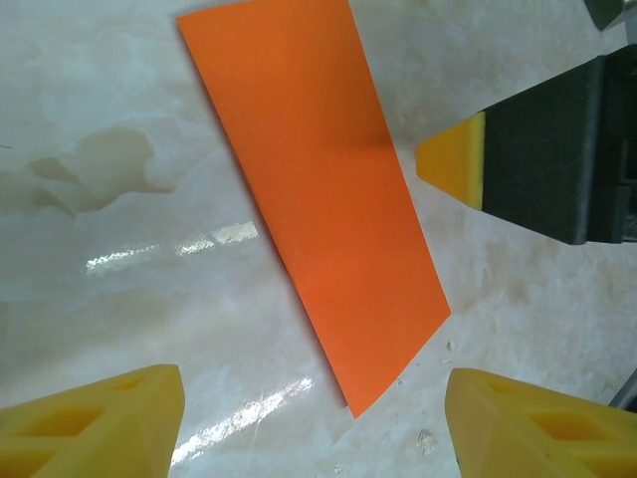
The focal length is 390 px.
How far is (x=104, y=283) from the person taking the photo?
13.7cm

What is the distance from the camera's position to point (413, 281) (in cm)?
22.6

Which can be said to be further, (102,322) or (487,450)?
(102,322)

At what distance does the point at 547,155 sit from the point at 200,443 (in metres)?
0.162

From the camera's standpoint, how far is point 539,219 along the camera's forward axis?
12.7 cm

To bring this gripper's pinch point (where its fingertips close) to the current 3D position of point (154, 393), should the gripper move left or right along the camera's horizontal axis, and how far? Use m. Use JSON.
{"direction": "left", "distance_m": 0.032}

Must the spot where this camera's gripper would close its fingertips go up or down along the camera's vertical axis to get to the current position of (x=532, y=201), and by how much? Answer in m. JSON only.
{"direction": "up", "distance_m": 0.047}

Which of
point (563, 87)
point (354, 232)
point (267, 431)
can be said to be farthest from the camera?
point (354, 232)

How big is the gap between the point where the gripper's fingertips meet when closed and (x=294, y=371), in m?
0.089

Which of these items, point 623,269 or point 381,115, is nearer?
point 381,115

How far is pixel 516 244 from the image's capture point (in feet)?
0.958

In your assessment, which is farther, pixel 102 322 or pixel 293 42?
pixel 293 42

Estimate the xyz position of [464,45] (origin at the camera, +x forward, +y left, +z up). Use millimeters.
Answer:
(268, -105, 136)

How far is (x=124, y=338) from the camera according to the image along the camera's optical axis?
5.51 inches

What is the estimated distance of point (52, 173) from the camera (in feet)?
0.425

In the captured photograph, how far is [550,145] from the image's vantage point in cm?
12.1

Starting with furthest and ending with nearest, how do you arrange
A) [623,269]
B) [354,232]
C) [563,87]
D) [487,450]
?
[623,269] → [354,232] → [563,87] → [487,450]

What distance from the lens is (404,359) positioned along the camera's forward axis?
0.718 feet

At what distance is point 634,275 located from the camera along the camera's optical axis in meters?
0.434

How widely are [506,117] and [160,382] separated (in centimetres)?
12.5

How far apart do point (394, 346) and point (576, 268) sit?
0.780 ft

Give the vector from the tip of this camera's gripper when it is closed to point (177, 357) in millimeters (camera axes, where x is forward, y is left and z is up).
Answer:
(56, 52, -10)

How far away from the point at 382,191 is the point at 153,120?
0.398ft

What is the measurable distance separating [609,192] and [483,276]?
15.1cm

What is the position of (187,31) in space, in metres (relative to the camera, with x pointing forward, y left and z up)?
(0.156, 0.050, 0.085)

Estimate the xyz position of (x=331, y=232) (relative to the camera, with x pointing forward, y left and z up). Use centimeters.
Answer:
(19.4, -1.0, 0.5)

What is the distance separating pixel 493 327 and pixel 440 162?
0.570 ft
